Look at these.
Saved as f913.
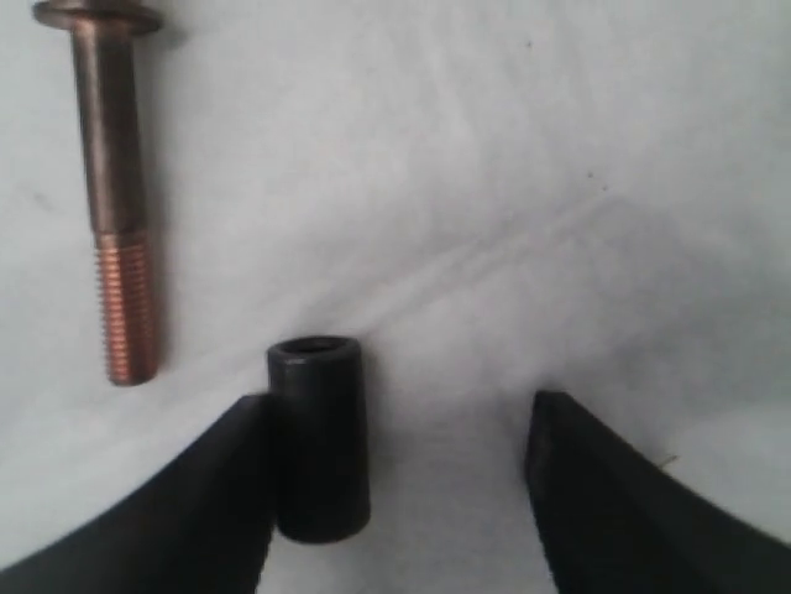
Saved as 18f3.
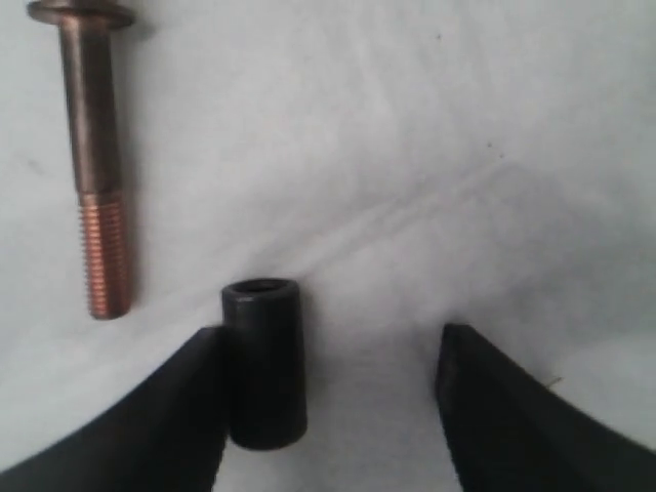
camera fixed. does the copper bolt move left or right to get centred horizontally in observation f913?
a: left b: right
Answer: b
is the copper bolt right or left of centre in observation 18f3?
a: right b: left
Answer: b
